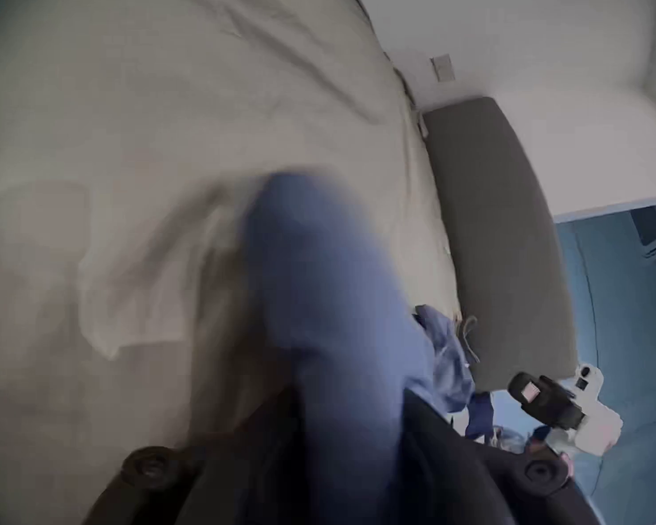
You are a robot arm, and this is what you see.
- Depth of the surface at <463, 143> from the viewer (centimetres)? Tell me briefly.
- Relative to the camera, the surface at <463, 143> sits at a depth of 108.5 cm.
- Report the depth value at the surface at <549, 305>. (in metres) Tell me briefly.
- The depth of the surface at <549, 305> is 0.693 m.
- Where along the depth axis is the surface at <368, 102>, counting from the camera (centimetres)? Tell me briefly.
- The range from the camera to the surface at <368, 102> is 38.4 cm.
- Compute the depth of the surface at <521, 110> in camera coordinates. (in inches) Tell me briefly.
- The range from the camera to the surface at <521, 110> is 39.0 in.
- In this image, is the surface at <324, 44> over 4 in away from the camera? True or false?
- true
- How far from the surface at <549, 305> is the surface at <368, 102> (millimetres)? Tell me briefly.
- Measured in 3D, the distance from the surface at <368, 102> to the surface at <549, 305> is 937 mm.
